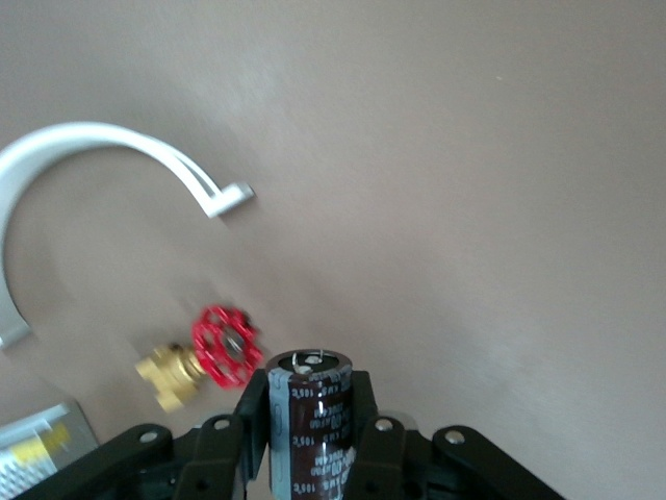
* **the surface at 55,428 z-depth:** 0.25 m
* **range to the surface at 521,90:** 0.26 m
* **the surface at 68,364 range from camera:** 0.27 m
